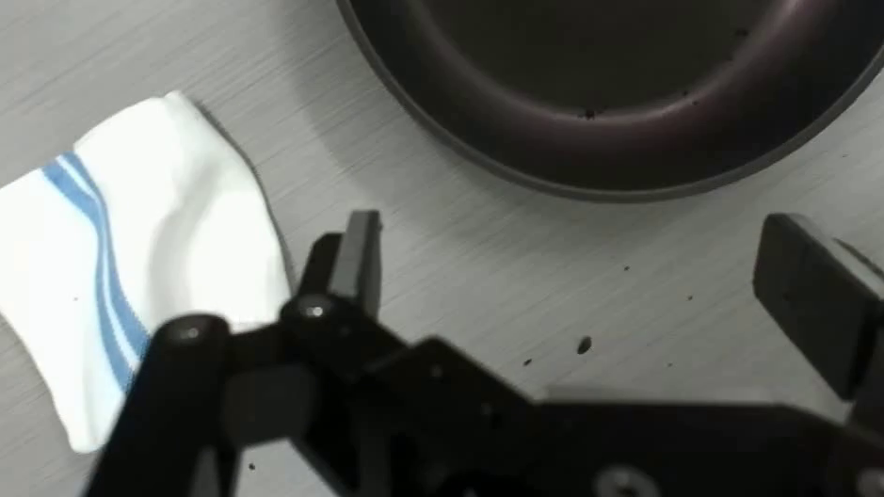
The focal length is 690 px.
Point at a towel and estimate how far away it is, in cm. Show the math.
Location: (123, 241)
Edge pixels: (17, 335), (255, 177)
Size in the image = √((255 - 17)² + (335 - 177)²) = 286 px
Real size ≈ 15.2 cm
Distance = focal length · real size / size in the image = 690 · 15.2 / 286 = 36.7 cm
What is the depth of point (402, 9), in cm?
36.8
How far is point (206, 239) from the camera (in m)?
0.37
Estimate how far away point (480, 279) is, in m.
0.41
